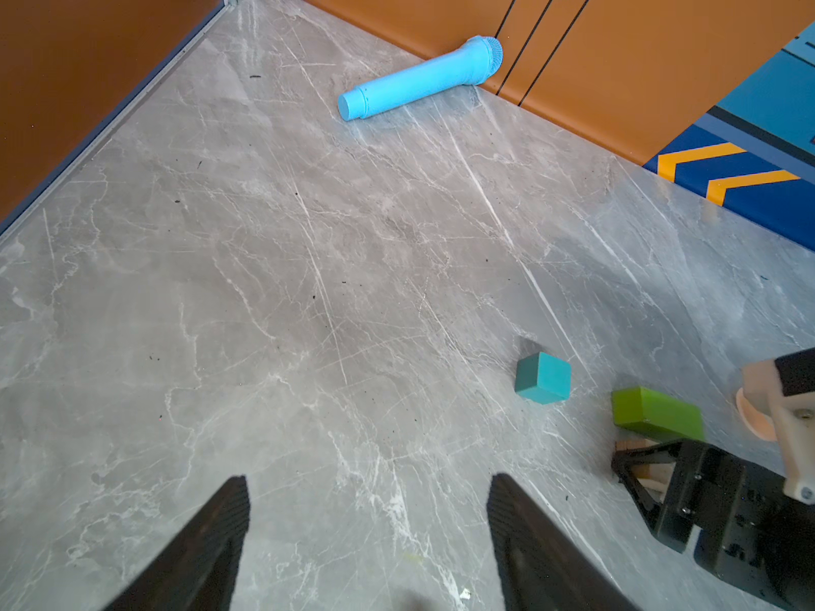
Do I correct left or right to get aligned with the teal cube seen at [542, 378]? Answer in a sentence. To line up with the teal cube seen at [542, 378], the gripper must shift right.
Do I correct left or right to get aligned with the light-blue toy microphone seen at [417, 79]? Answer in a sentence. To line up with the light-blue toy microphone seen at [417, 79], the gripper must shift right.
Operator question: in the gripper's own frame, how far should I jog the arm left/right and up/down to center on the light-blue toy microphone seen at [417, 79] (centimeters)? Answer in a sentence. The in-plane displacement from the gripper axis to the light-blue toy microphone seen at [417, 79] amounts to 6.0 centimeters right and 12.2 centimeters up.
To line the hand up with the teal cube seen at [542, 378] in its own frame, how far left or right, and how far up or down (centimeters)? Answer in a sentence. The in-plane displacement from the gripper axis to the teal cube seen at [542, 378] amounts to 14.3 centimeters right and 9.1 centimeters down.
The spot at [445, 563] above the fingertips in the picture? No.
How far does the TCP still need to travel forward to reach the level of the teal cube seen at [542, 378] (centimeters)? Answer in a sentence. Counting only the direction the gripper points, the teal cube seen at [542, 378] is ahead of the jaw tips by 15.9 centimeters.
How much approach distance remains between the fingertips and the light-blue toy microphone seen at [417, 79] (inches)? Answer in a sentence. The forward offset of the light-blue toy microphone seen at [417, 79] from the gripper's fingertips along the gripper's pointing direction is 15.4 inches.
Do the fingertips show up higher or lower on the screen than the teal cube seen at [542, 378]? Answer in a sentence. In the picture, the fingertips appear lower than the teal cube seen at [542, 378].
